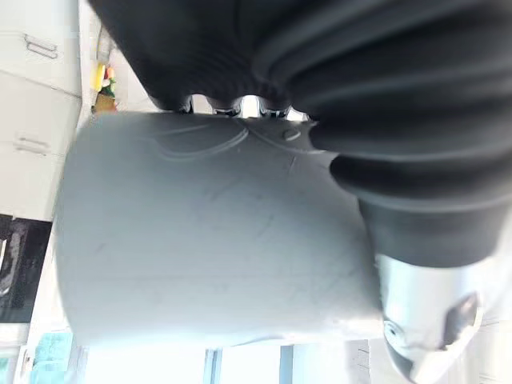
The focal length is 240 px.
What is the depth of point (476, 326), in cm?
6.4
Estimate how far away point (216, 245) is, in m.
0.072
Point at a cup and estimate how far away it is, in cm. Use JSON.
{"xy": [207, 241], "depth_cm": 7.2}
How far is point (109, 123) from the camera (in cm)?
8.5
